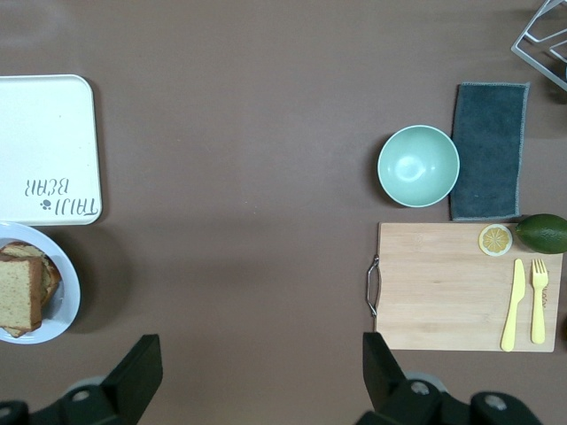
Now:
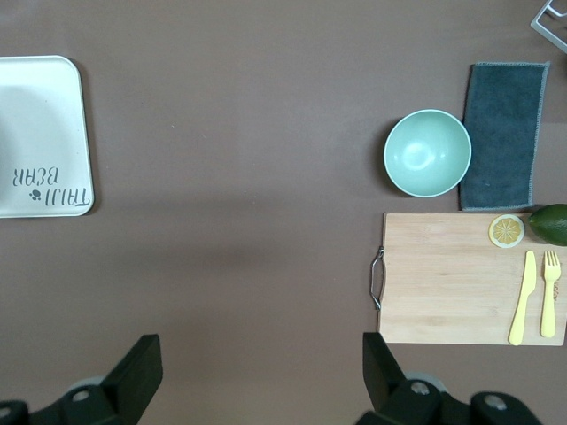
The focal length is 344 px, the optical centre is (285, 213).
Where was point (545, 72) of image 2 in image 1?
[526, 92]
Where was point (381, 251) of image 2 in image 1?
[376, 260]
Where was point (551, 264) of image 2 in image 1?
[539, 272]
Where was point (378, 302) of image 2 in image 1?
[374, 309]
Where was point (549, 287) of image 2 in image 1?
[538, 294]
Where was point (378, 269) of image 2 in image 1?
[374, 277]
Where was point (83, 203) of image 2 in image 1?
[91, 212]
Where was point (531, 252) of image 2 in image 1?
[519, 260]
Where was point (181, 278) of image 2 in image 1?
[183, 285]
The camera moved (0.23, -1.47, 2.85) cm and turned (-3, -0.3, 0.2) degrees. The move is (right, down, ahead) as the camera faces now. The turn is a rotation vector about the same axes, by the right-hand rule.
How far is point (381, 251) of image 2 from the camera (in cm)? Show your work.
In image 1: (376, 260)
Lens distortion: small
Without the rotation = (376, 260) rotated by (3, 0.3, -0.2) degrees = (378, 241)
Shift in y = 241 - 251 = -10 px
Pixels from centre = 241 - 213 = 28 px
Depth = (focal length * move down - pixels from centre * move ahead) / shift = (344 * (-1.47) - 28 * 2.85) / (-10) = (-505.68 - 79.8) / (-10) = -585.48 / (-10) = 58.5 cm
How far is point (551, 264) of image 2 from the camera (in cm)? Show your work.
In image 1: (539, 272)
Lens distortion: small
Without the rotation = (539, 272) rotated by (3, 0.3, -0.2) degrees = (540, 253)
Shift in x = 540 - 551 = -11 px
Pixels from centre = 540 - 285 = 255 px
Depth = (focal length * move right - pixels from centre * move ahead) / shift = (344 * 0.23 - 255 * 2.85) / (-11) = (79.12 - 726.75) / (-11) = -647.63 / (-11) = 58.9 cm
